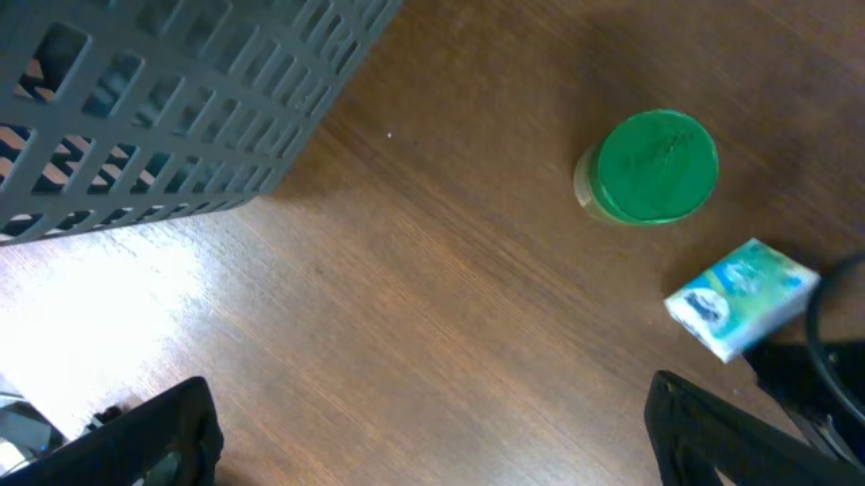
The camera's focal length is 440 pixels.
To grab the green-lidded jar, do I steer left or right? -> Going by the photo, right.
distance left right from fingers to the grey basket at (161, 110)? -> Approximately 11.6 cm to the left.
For alignment with the small box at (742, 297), what lateral step should the arm take? -> Something like 20.4 cm to the right.
Let me know the depth of the grey basket. -> Its depth is about 18.5 cm.
How far is the grey basket from the tool's pointing line, up or down, in the wrist camera image? -> Looks like 4.2 cm up.
gripper pushed 13 cm where it points... still short of the green-lidded jar? -> yes
